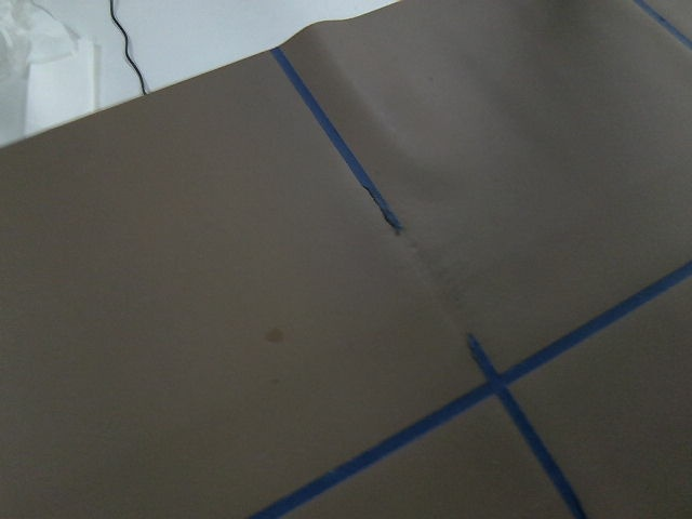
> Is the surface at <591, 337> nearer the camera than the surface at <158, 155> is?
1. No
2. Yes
2
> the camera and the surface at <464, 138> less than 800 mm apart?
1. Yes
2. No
1
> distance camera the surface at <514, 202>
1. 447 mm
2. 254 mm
1
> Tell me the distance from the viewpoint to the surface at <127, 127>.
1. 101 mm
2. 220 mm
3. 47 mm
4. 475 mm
4
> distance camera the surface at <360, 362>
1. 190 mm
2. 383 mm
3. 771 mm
2
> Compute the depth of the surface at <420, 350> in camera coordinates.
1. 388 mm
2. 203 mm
1
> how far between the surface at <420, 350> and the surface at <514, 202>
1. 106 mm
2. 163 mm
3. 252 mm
2
